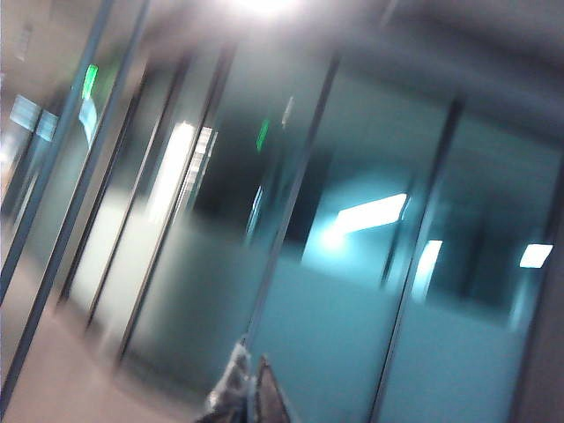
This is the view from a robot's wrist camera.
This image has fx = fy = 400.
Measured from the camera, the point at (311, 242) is 8.0 feet away.
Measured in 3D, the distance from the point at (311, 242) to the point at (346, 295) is 1.3 feet.
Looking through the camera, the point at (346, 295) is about 8.1 feet away.
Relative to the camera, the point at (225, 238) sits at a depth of 8.1 feet.
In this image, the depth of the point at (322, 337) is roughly 8.0 feet.
